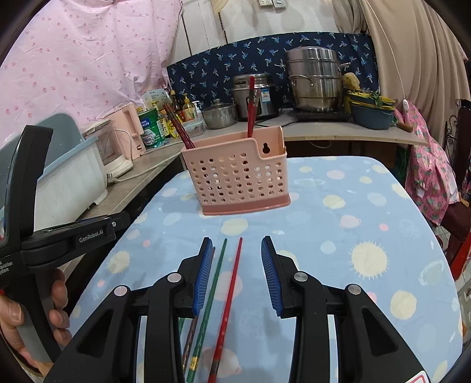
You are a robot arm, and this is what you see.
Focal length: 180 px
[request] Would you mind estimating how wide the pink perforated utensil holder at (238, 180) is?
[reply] 18.1 cm
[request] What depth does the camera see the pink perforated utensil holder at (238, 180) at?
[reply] 33.2 cm
